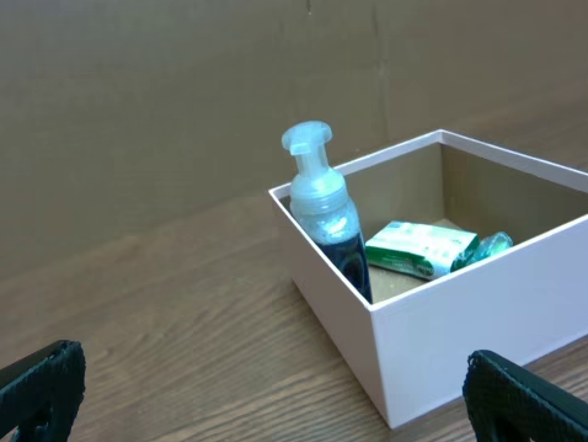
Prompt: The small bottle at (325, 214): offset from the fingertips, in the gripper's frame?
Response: right by 3.7 cm, then down by 4.7 cm, then forward by 18.6 cm

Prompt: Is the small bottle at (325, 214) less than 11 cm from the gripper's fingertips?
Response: no

